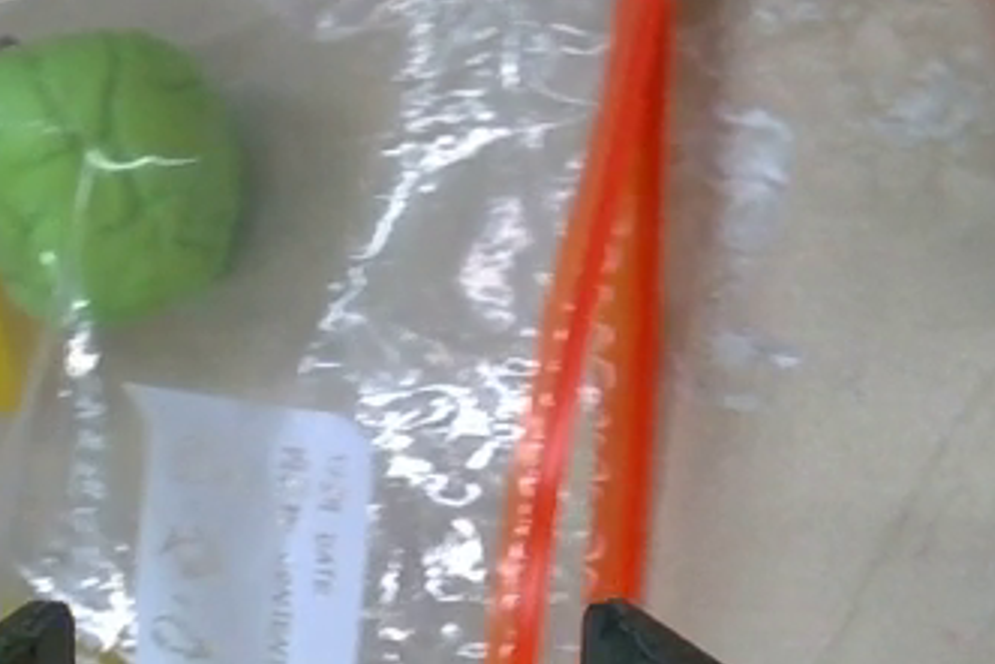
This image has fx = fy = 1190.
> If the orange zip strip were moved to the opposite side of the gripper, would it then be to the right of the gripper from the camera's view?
No.
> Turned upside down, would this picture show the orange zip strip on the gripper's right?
No.
